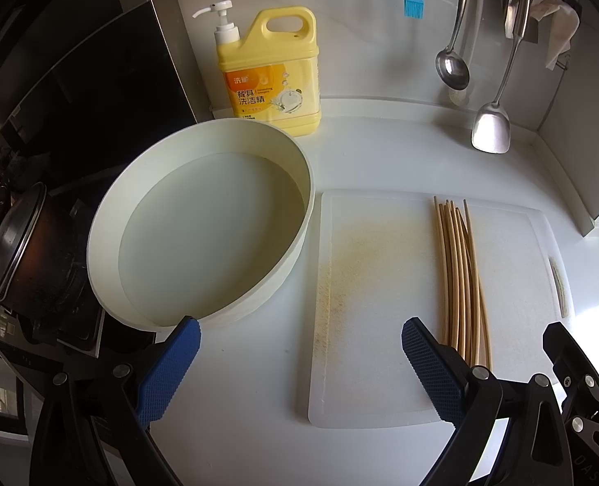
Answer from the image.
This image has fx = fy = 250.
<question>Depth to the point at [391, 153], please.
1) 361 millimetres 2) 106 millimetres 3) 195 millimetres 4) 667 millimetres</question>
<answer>1</answer>
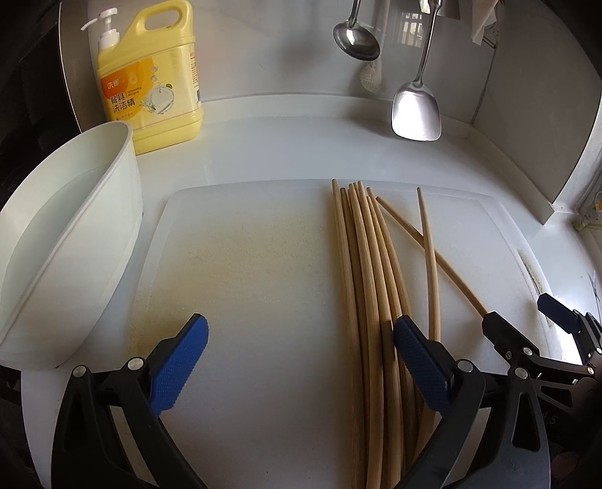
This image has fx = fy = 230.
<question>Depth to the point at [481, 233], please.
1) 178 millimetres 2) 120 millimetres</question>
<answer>1</answer>
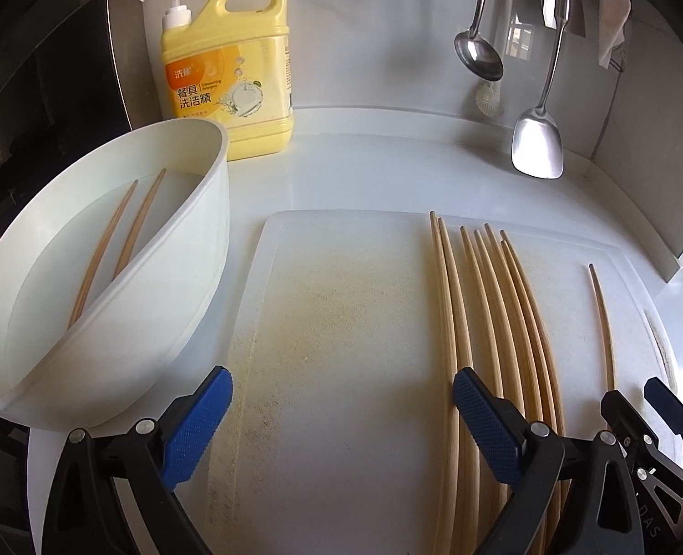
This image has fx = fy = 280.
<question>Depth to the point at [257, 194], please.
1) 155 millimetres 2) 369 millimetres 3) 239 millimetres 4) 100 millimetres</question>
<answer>3</answer>
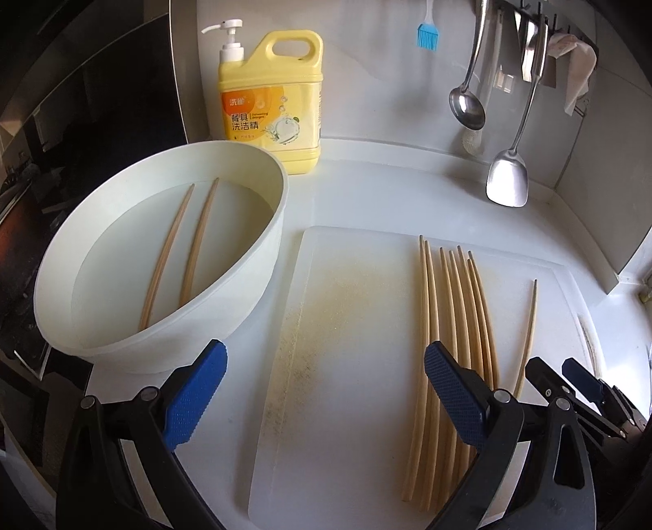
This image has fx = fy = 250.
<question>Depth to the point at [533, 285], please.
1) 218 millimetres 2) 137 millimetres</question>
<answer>1</answer>
